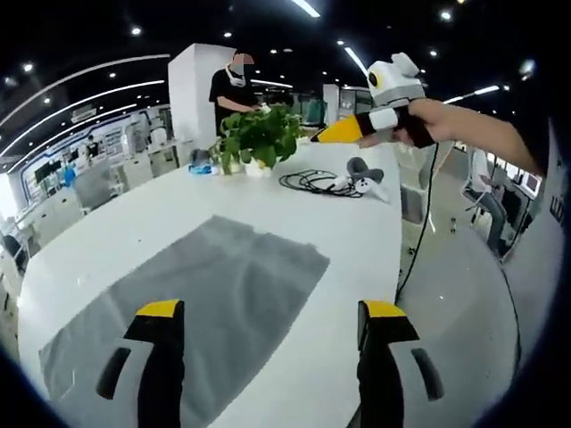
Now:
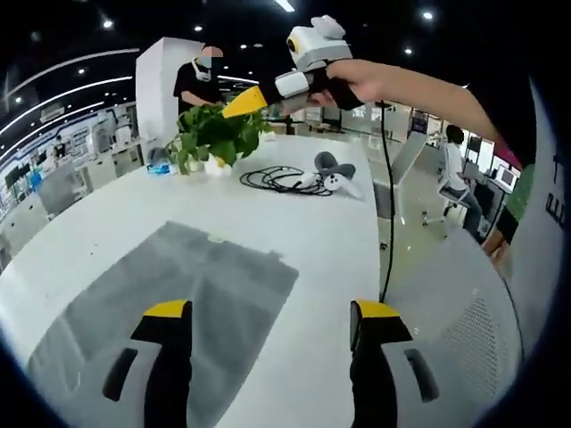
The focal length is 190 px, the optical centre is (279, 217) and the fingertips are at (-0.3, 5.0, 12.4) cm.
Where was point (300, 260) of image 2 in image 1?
[331, 251]
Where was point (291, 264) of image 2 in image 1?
[323, 253]
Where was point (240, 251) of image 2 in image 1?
[281, 241]
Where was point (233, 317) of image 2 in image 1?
[272, 294]
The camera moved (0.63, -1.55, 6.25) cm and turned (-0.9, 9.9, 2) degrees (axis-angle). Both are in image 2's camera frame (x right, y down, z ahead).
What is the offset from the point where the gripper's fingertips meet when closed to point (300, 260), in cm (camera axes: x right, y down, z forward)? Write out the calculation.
In image 1: (331, 251)
Lens distortion: small
With the camera's turn undone = (331, 251) rotated by (0.9, -9.9, -2) degrees = (298, 246)
Shift in y = 246 - 260 = -14 px
Pixels from centre = 246 - 217 = 29 px
Depth = (focal length * move down - pixels from centre * move ahead) / shift = (190 * (-1.55) - 29 * 6.25) / (-14) = (-294.5 - 181.25) / (-14) = -475.75 / (-14) = 34.0 cm
Right of the camera ~ 3.7 cm
Down from the camera ~ 7.9 cm
From the fingertips = (right, down, depth) - fingertips = (3.7, 7.9, 34.0) - (-0.3, 5.0, 12.4) = (4.0, 2.9, 21.6) cm
Between the fingers? no
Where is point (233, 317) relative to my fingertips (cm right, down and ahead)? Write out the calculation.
In image 1: (272, 294)
Lens distortion: too large to triangulate
Depth by eye ~ 23.0 cm
Right of the camera ~ -6.4 cm
Down from the camera ~ 13.9 cm
From the fingertips = (right, down, depth) - fingertips = (-6.4, 13.9, 23.0) - (-0.3, 5.0, 12.4) = (-6.1, 8.9, 10.6) cm
Between the fingers? no
